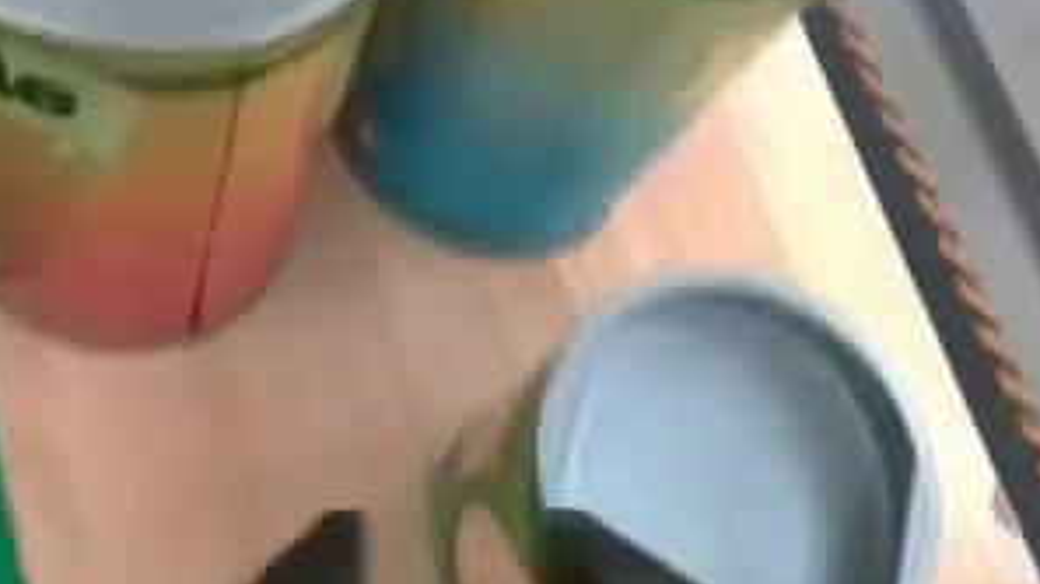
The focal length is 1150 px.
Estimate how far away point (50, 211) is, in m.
0.160
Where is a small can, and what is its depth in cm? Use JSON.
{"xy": [709, 421], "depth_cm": 17.6}
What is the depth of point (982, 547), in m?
0.235
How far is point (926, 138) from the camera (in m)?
1.479
